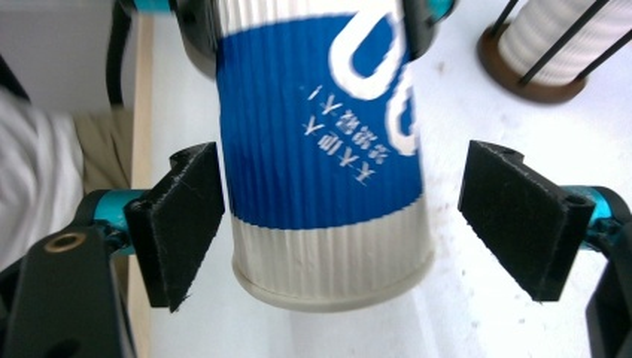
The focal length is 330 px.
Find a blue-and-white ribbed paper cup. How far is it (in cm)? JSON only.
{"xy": [334, 243], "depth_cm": 8.6}
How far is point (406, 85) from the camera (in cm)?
9.3
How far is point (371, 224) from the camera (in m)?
0.087
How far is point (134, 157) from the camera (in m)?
0.232
